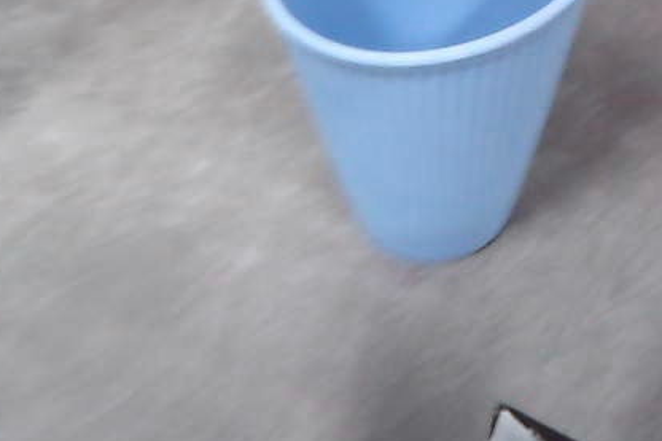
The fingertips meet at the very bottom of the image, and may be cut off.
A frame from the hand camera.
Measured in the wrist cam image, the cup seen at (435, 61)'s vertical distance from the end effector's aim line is 6.0 cm up.
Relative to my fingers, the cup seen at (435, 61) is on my right.
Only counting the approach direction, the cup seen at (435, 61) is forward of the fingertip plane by 5.3 cm.
